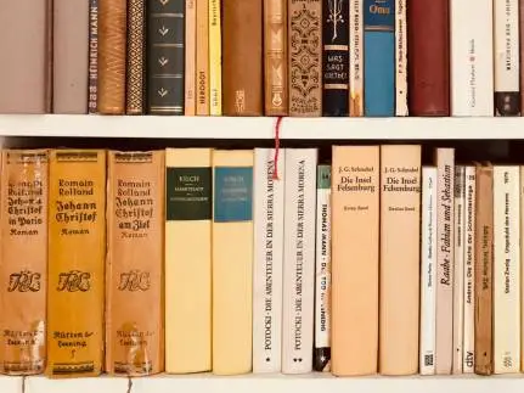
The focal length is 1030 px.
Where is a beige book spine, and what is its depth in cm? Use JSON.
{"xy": [399, 259], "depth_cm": 90.4}
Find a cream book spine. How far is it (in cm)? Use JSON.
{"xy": [268, 259], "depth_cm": 90.9}
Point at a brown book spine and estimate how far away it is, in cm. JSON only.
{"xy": [112, 4], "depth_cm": 89.5}
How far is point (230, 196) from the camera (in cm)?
90.5
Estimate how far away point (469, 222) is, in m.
0.909
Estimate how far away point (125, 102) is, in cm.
90.0
